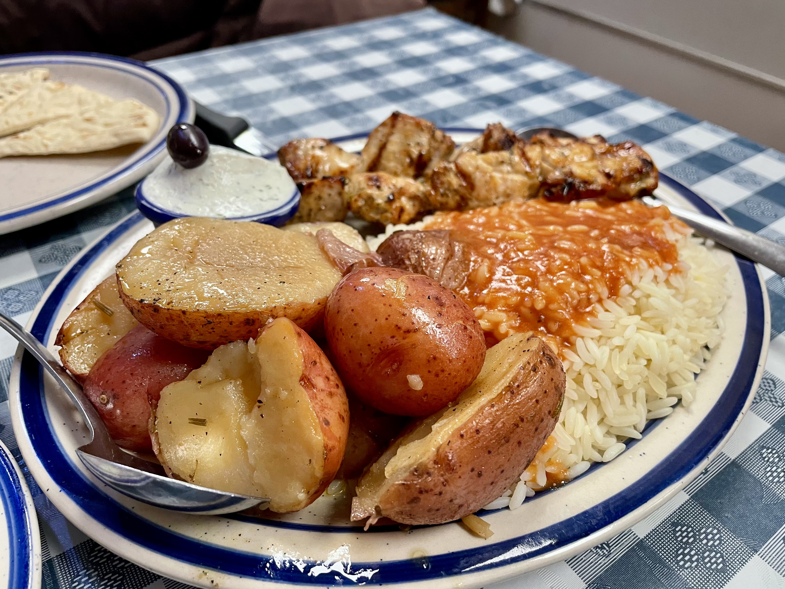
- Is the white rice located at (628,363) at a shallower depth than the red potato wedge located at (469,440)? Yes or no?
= No
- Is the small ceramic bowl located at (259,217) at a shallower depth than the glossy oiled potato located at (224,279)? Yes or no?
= No
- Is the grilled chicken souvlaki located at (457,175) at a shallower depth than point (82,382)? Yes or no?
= No
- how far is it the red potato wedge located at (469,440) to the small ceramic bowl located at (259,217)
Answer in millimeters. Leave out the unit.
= 151
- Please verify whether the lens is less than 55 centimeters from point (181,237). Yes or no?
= Yes
